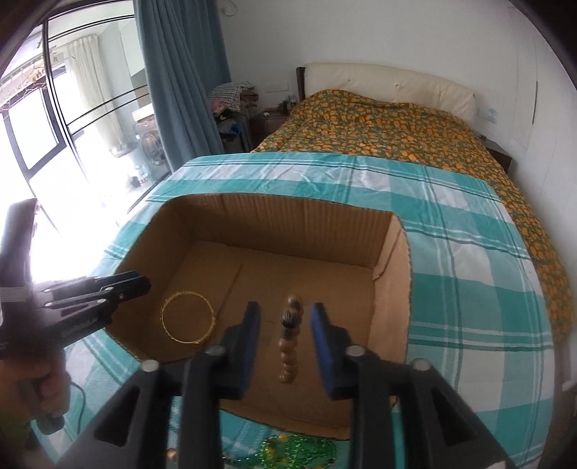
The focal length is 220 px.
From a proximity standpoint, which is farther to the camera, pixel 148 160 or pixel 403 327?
pixel 148 160

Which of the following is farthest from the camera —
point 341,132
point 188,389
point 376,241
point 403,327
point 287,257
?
point 341,132

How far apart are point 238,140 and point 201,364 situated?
222.3 cm

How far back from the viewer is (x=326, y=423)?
15.4cm

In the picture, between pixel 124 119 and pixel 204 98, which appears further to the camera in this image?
pixel 124 119

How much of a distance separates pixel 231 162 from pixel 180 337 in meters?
0.458

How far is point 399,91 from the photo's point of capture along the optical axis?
1353mm

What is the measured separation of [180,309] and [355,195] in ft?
1.079

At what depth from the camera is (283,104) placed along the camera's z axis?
1960 millimetres

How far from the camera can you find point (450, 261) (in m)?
0.248

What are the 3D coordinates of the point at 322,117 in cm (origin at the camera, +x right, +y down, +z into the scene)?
(30.1, -103.6, 149.6)

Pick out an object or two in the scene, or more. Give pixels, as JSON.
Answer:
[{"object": "wooden bead bracelet", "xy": [289, 346]}]

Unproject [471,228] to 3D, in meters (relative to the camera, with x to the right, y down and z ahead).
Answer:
(0.323, -0.037, 0.281)

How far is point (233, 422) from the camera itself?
0.164 meters

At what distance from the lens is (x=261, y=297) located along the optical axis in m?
0.256

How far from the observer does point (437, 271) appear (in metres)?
0.243

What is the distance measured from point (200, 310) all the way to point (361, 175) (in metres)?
0.378

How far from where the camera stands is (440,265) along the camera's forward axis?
248 mm
